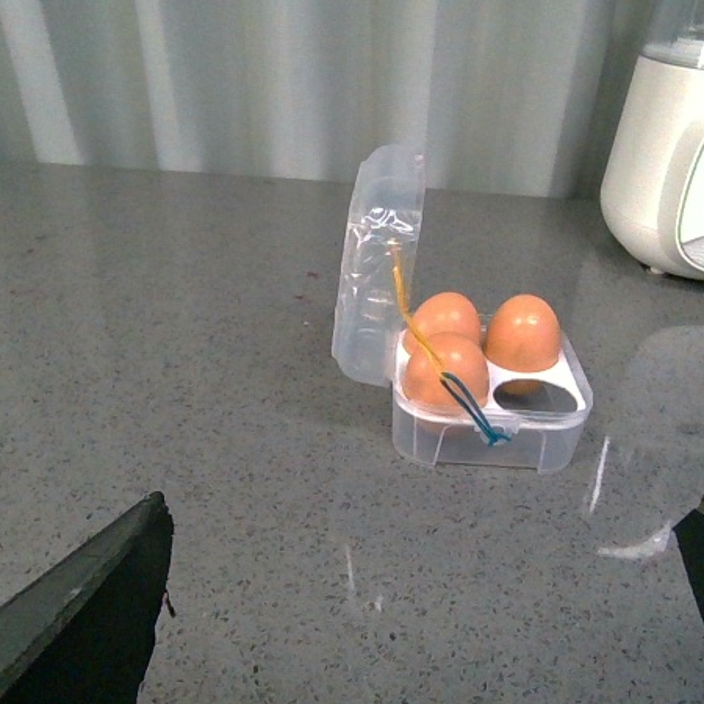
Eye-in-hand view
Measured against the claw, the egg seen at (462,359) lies right.
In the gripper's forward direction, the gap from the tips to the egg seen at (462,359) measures 7.4 in.
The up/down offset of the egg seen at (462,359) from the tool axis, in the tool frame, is 2.7 in down.
